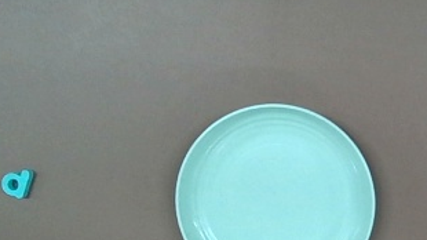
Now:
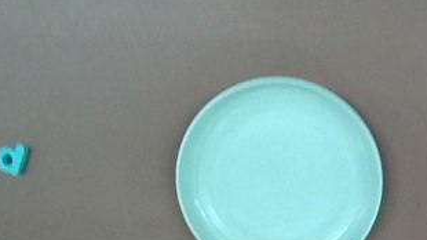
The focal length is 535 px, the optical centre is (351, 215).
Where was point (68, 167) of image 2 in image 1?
[71, 191]
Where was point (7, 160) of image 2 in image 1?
[13, 185]
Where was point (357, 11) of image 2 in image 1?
[349, 40]
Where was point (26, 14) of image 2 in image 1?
[34, 46]
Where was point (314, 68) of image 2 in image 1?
[308, 94]
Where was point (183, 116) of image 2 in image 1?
[183, 141]
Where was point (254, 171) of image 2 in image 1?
[251, 193]
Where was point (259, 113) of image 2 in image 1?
[256, 138]
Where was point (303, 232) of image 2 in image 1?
out of view
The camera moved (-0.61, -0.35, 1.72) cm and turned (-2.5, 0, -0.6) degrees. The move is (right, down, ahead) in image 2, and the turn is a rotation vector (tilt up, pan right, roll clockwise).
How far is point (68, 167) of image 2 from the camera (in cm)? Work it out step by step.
In image 1: (71, 191)
Lens distortion: small
With the camera's turn undone = (71, 191) rotated by (2.5, 0, 0.6) degrees = (71, 165)
Shift in x = 71 - 68 = 3 px, too small to triangulate
Estimated depth ≈ 53.7 cm
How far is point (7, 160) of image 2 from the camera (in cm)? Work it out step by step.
In image 1: (13, 185)
Lens distortion: too large to triangulate
Estimated depth ≈ 53.3 cm
